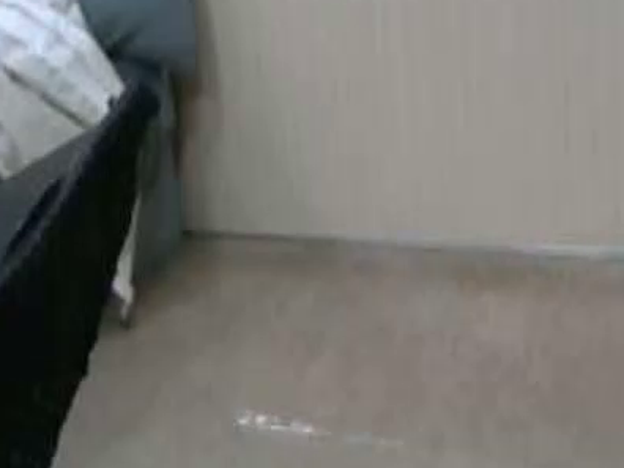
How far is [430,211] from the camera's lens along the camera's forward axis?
1242 millimetres

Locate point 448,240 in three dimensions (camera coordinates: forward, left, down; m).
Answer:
(1.240, -0.223, 0.007)

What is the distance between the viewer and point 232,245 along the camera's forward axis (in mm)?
1418

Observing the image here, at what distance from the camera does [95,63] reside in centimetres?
116.7

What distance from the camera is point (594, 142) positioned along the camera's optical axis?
109.1 cm

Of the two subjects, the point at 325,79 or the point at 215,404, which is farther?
the point at 325,79

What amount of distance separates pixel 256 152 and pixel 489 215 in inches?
16.45

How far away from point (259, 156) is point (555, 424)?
0.679m

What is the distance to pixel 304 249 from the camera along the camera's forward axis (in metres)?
1.351

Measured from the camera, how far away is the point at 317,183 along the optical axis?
1323 mm

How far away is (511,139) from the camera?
114.7 centimetres

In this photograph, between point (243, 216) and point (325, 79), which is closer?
point (325, 79)

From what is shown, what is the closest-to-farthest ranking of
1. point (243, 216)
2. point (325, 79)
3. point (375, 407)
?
point (375, 407) → point (325, 79) → point (243, 216)

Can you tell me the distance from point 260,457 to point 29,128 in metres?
0.466

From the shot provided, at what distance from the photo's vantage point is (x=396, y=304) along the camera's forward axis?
1138 millimetres

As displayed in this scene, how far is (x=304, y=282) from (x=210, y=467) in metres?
0.377

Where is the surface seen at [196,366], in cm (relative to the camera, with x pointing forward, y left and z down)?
(110.1, 15.3, 13.3)

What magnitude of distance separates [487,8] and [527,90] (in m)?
0.110

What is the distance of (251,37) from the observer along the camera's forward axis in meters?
1.306

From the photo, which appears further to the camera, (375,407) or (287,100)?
(287,100)

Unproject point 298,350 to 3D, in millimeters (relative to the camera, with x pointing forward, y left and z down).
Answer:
(1082, 14, 117)

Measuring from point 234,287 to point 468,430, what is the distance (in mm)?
512

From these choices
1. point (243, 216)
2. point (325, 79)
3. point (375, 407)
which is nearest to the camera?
point (375, 407)
